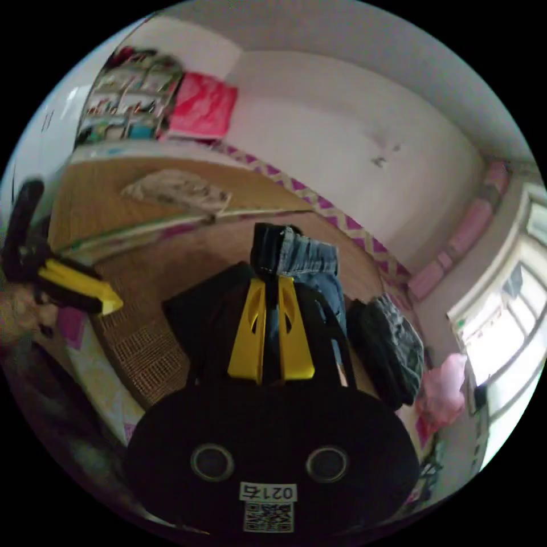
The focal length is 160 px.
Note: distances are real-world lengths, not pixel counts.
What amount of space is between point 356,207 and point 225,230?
144.3 centimetres

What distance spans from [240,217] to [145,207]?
41.0 cm

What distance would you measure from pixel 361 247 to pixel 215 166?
1.601m

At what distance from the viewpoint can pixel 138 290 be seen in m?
0.271

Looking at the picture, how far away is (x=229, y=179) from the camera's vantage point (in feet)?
3.358

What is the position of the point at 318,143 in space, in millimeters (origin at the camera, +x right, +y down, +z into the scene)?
(440, -1435, 1331)

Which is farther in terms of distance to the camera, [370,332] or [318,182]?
[318,182]

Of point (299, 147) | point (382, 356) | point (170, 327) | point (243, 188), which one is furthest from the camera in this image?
point (299, 147)

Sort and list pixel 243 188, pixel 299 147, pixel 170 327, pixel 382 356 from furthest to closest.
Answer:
pixel 299 147 > pixel 243 188 > pixel 382 356 > pixel 170 327

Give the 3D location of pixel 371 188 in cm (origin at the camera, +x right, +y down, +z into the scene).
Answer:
(94.1, -90.2, 131.5)

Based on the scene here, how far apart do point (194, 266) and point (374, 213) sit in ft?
5.553

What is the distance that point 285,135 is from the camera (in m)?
1.413

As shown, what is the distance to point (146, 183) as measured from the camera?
1.515 ft

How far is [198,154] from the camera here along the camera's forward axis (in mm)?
1276

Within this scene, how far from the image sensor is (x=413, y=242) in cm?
132.3

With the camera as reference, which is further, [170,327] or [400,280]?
[400,280]

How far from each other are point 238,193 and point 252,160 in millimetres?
1208

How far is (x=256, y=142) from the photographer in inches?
61.62

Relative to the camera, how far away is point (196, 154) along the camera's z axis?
124.0 centimetres

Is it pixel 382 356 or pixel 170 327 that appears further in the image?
pixel 382 356

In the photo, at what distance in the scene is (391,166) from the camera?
1130 millimetres

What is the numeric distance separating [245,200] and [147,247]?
2.185ft

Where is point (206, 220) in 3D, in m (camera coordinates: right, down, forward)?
(-0.257, -0.217, 0.545)
